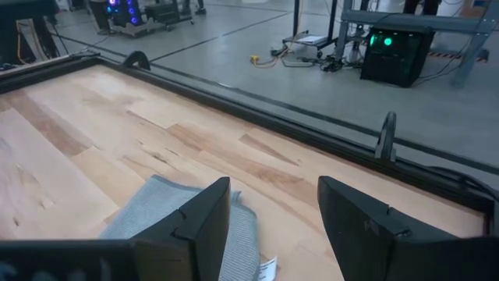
the grey cloth seen at column 161, row 195 lateral position vs fingertips: Left: 11.0 cm.
remaining stroke from the gripper tips to the grey cloth seen at column 161, row 195: 14.9 cm.
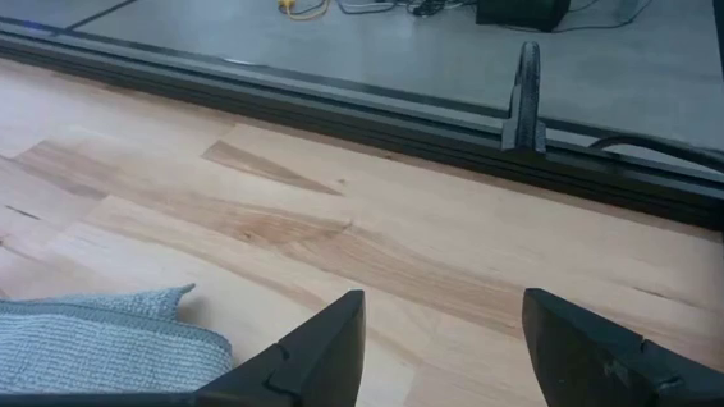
the grey cloth seen at column 97, row 343 lateral position vs fingertips: Left: 12.9 cm.
remaining stroke from the gripper tips to the grey cloth seen at column 97, row 343: 3.8 cm.
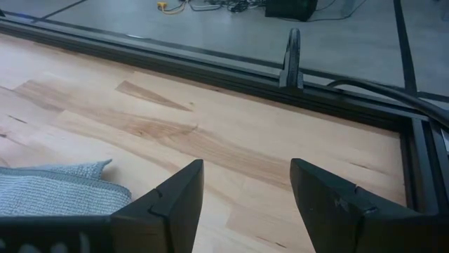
the grey cloth seen at column 61, row 190 lateral position vs fingertips: Left: 12.7 cm.
remaining stroke from the gripper tips to the grey cloth seen at column 61, row 190: 3.9 cm.
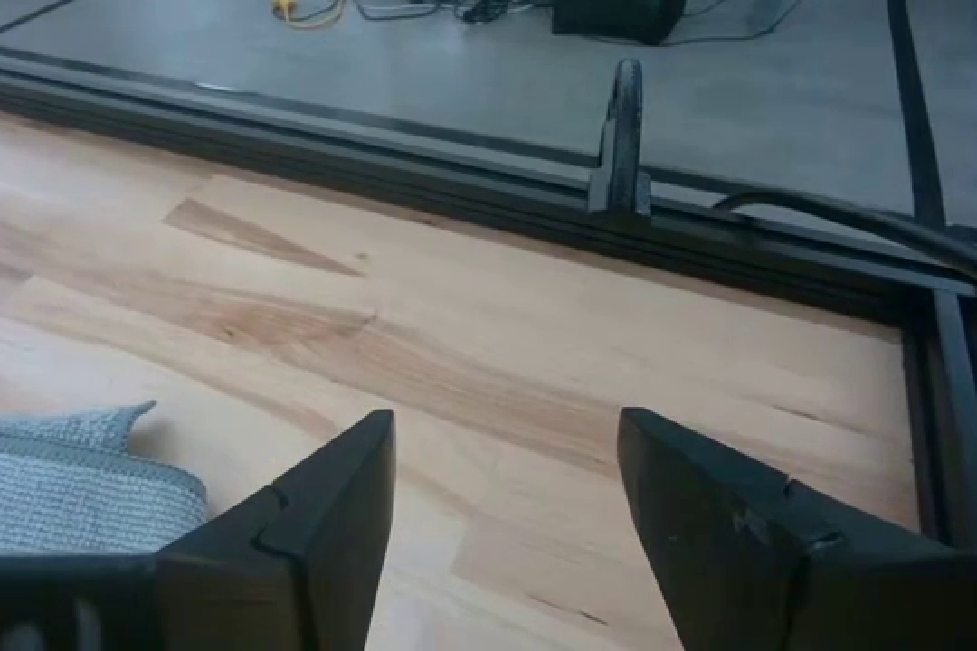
the grey cloth seen at column 8, row 489 lateral position vs fingertips: Left: 13.2 cm.
remaining stroke from the gripper tips to the grey cloth seen at column 8, row 489: 3.8 cm.
